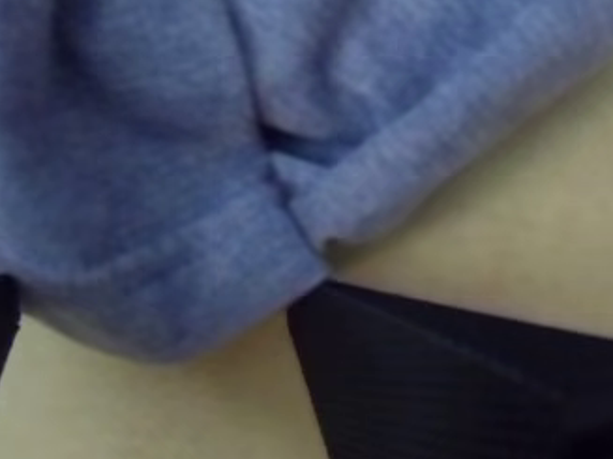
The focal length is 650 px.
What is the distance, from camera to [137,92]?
93mm

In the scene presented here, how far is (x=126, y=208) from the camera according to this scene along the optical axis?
97mm

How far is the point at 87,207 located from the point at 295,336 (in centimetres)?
4.1

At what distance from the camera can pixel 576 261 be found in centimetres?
12.7

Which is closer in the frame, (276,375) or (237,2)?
(237,2)

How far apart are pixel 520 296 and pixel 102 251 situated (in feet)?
0.270

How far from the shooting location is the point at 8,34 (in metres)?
0.081

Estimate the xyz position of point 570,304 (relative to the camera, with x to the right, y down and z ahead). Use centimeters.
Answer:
(5.6, 1.7, 12.8)

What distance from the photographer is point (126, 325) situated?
0.340 feet

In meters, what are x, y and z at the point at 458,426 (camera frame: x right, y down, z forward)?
(0.016, 0.020, 0.063)

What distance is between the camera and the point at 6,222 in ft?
0.295

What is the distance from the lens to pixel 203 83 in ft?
0.306

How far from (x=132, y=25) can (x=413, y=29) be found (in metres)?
0.043

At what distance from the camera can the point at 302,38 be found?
93mm

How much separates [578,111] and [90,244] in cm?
9.9

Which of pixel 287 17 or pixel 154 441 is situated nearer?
pixel 287 17

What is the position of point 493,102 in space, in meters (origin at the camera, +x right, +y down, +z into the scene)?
(0.029, -0.018, 0.094)

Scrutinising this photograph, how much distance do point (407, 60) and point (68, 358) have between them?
8.9 cm

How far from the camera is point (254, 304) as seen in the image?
102 millimetres

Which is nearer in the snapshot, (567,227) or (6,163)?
(6,163)
